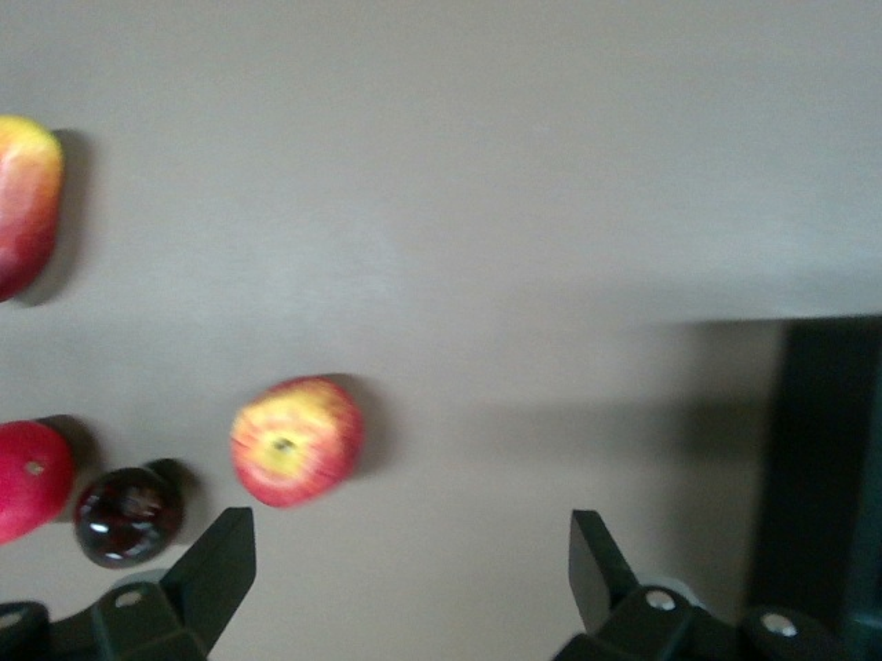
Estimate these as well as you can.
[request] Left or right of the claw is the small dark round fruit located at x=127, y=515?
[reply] left
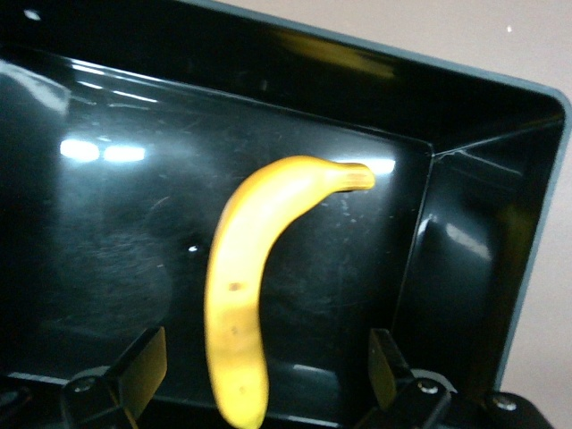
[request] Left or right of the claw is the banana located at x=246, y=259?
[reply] left
